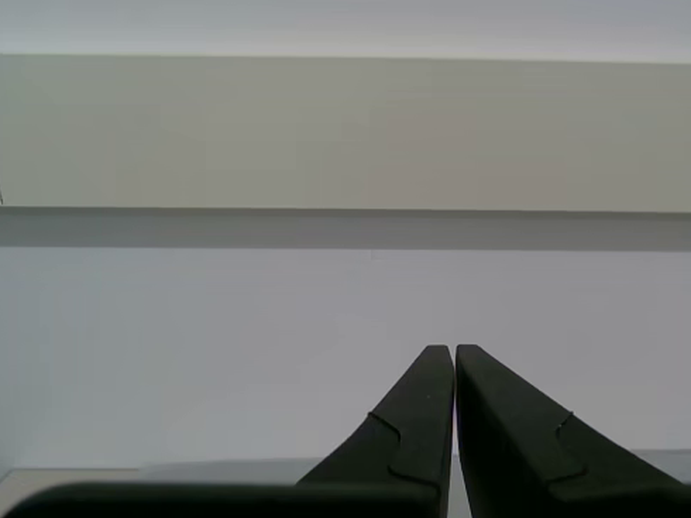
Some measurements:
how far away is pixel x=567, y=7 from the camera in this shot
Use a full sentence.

From the lens, pixel x=567, y=7 is about 436mm away.

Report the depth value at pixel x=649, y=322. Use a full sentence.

Pixel x=649, y=322 is at a depth of 530mm.

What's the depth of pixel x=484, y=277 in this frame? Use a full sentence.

From the viewpoint of this photo, pixel x=484, y=277 is 524mm away.

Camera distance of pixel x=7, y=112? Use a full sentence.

The distance from the camera to pixel x=7, y=112 comes out to 451mm.

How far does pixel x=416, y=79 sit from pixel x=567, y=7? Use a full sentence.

The 3D distance between pixel x=567, y=7 and pixel x=416, y=79 comes to 140mm.

